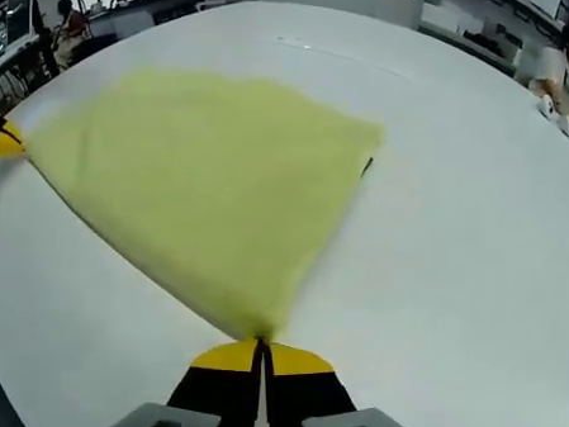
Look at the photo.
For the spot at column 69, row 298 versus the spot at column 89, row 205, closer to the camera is the spot at column 69, row 298.
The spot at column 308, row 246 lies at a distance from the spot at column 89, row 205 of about 16 centimeters.
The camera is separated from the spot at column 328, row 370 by 8 centimeters.
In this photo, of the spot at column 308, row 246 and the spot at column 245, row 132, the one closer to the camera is the spot at column 308, row 246.
